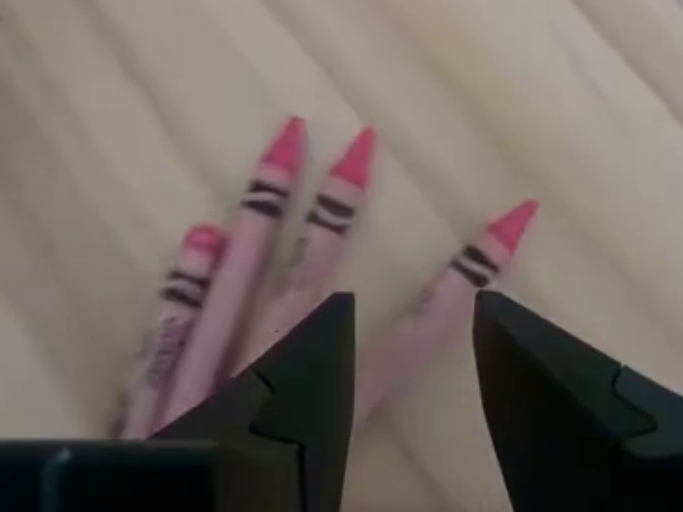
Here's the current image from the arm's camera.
need to line the fingers up with the pink crayons at (329, 234), which way, left or right? Use a full sentence.
With respect to the fingers, the pink crayons at (329, 234) are located on the left.
How far is the pink crayons at (329, 234) beyond where the jaws currently end, along the gripper axis? Use a full sentence.
To be level with the pink crayons at (329, 234), the gripper must still advance 27 millimetres.
In the wrist-mounted camera's picture, how far above or below the tool's aim does the pink crayons at (329, 234) appear? Use a full sentence.
In the eye-in-hand camera, the up/down gap between the gripper's aim and the pink crayons at (329, 234) is 4 millimetres up.
